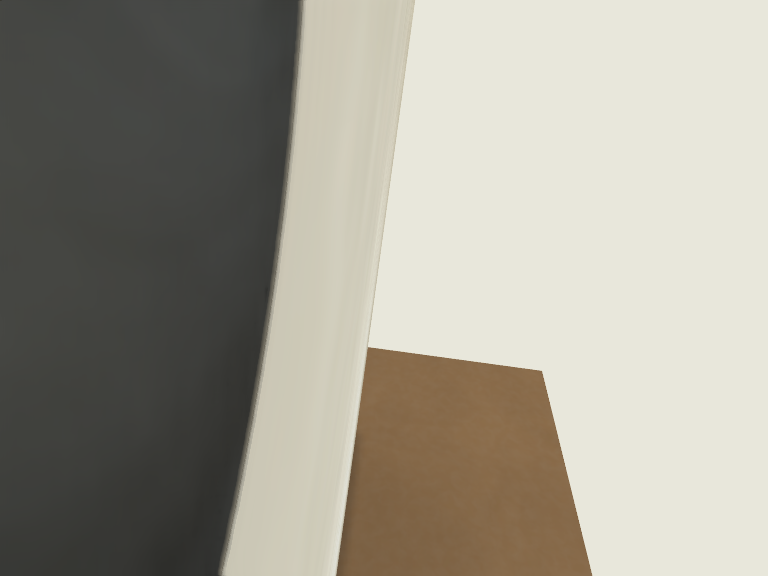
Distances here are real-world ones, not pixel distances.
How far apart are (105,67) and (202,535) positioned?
217 mm

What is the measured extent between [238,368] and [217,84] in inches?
5.77

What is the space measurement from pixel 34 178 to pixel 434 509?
237.7cm

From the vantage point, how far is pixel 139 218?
153 mm

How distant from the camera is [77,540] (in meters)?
0.143

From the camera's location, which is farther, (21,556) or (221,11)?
(221,11)

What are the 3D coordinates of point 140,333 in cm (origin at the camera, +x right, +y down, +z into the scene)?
(-6.8, 1.3, 16.4)

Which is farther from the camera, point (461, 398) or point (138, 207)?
point (461, 398)

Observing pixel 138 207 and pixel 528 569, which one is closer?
pixel 138 207

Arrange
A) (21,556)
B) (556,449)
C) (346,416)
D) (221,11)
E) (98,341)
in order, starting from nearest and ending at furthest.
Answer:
(21,556), (98,341), (346,416), (221,11), (556,449)

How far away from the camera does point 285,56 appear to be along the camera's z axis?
12.09 inches

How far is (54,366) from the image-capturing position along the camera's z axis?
4.78 inches

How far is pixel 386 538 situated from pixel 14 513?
2.234m

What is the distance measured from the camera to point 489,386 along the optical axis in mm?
2943

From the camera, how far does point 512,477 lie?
2478 mm

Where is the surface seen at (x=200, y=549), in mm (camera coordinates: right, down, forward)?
(-84, 119, 270)

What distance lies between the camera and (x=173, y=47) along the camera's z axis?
0.160 meters

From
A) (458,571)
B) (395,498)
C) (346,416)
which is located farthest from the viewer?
(395,498)

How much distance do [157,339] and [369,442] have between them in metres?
2.452

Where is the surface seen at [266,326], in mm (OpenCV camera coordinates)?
(-72, 23, 360)

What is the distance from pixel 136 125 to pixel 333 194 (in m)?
0.127

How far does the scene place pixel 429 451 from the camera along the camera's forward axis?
254.2 cm

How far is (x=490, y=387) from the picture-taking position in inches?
115.65
